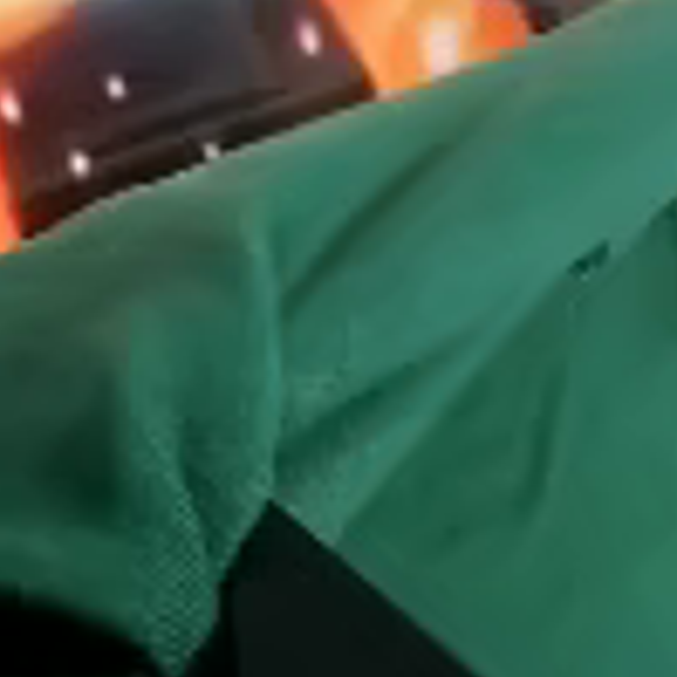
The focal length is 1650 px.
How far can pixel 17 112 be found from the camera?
0.422 meters

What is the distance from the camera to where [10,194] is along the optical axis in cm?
41.6

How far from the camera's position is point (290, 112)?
0.515 m

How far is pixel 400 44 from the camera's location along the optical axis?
571 mm

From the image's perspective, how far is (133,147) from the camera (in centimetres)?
45.5

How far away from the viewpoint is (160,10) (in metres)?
0.473

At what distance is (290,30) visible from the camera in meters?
0.521

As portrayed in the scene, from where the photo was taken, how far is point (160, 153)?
0.463 metres
